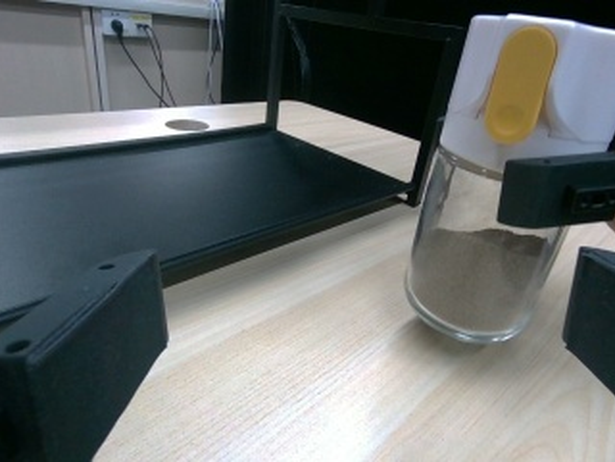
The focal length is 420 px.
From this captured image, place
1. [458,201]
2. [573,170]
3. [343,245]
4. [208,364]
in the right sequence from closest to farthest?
[573,170] < [458,201] < [208,364] < [343,245]

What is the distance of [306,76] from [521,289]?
138.7 cm

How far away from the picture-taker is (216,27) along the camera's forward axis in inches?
65.07

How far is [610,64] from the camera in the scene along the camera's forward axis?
12.4 centimetres

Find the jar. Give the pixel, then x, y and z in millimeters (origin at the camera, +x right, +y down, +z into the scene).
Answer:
[485,260], at (71, 12, 163)

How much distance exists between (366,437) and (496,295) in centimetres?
7.8

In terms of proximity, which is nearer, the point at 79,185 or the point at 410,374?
the point at 410,374

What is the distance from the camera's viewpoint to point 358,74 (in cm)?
130.5

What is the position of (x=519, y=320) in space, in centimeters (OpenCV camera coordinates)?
(9.5, 4.0, 18.2)

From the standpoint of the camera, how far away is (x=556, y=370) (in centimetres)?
20.2

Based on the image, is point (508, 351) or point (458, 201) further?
point (508, 351)

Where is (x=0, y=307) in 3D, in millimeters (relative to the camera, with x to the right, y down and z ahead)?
(-140, 35, 198)

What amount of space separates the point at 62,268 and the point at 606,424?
0.273 metres

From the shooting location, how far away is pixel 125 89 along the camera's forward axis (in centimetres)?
154.5

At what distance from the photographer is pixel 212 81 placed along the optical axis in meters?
1.718

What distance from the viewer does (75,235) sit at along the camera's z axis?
0.253m

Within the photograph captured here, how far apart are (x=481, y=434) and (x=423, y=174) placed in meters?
0.224

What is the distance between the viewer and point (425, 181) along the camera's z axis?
0.354 metres
